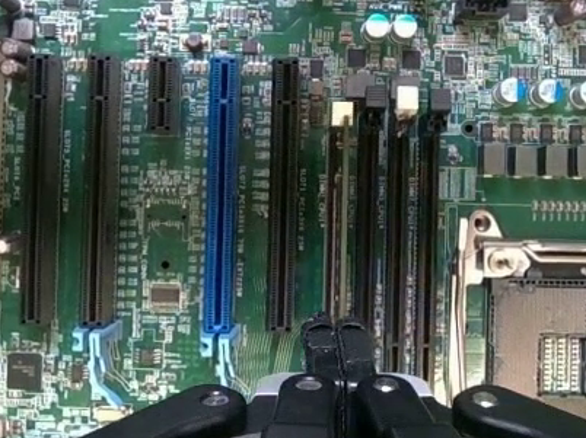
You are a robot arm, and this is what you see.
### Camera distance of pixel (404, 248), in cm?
19.3 centimeters

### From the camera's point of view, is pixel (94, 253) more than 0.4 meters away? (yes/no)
no

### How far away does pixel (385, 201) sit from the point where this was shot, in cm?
19.4 centimeters

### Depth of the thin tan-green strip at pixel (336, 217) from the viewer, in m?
0.193 meters

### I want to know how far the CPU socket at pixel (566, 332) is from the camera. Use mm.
194 millimeters

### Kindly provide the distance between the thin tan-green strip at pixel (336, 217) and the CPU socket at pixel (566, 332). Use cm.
8.6 centimeters

